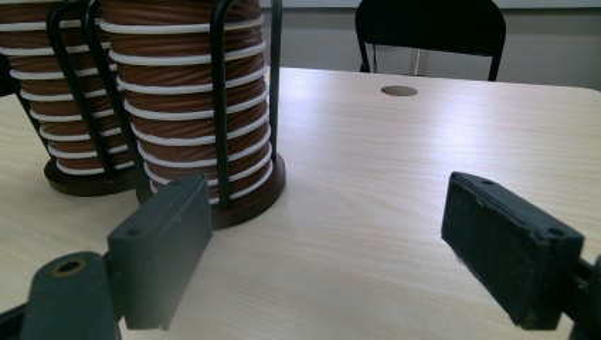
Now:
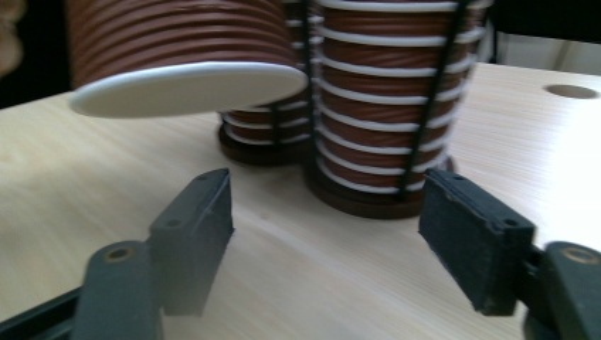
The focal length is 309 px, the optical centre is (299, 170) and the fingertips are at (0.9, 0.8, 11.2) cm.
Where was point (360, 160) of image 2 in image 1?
[178, 177]
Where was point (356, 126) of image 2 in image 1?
[163, 144]
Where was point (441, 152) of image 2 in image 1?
[258, 159]
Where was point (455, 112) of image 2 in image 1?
[261, 121]
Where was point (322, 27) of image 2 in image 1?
[111, 52]
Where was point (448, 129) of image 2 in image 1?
[258, 137]
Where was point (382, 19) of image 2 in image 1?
[152, 41]
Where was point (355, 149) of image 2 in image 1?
[169, 166]
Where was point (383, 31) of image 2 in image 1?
[159, 52]
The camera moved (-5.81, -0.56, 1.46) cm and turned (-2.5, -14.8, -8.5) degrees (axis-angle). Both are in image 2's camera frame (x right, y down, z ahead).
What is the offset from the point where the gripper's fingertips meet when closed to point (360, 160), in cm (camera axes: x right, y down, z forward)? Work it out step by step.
In image 1: (178, 177)
Lens distortion: small
Without the rotation = (178, 177) rotated by (2.5, 14.8, 8.5) degrees = (264, 152)
Disparity in x = 264 − 360 = -96 px
Pixels from centre = 264 − 299 = -35 px
Depth = (focal length × move right − pixels from centre × move ahead) ÷ disparity = (309 × (-5.81) − (-35) × 1.46) ÷ (-96) = (-1795.29 − (-51.1)) ÷ (-96) = -1744.19 ÷ (-96) = 18.2 cm
Right of the camera = (x − centre x) × depth ÷ focal length = (360 − 299) × 18.2 ÷ 309 = 3.6 cm
Down from the camera = (y − centre y) × depth ÷ focal length = (160 − 170) × 18.2 ÷ 309 = -0.6 cm
Offset = (right, down, depth) − fingertips = (3.6, -0.6, 18.2) − (0.9, 0.8, 11.2) = (2.7, -1.4, 7.0) cm
Would the fingertips close on that exact spot? no
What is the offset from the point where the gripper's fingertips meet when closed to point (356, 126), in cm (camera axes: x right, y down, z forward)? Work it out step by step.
In image 1: (163, 144)
Lens distortion: small
Without the rotation = (163, 144) rotated by (2.5, 14.8, 8.5) degrees = (255, 120)
Disparity in x = 255 − 356 = -101 px
Pixels from centre = 255 − 299 = -44 px
Depth = (focal length × move right − pixels from centre × move ahead) ÷ disparity = (309 × (-5.81) − (-44) × 1.46) ÷ (-101) = (-1795.29 − (-64.24)) ÷ (-101) = -1731.05 ÷ (-101) = 17.1 cm
Right of the camera = (x − centre x) × depth ÷ focal length = (356 − 299) × 17.1 ÷ 309 = 3.2 cm
Down from the camera = (y − centre y) × depth ÷ focal length = (126 − 170) × 17.1 ÷ 309 = -2.4 cm
Offset = (right, down, depth) − fingertips = (3.2, -2.4, 17.1) − (0.9, 0.8, 11.2) = (2.3, -3.2, 5.9) cm
Would the fingertips close on that exact spot? no
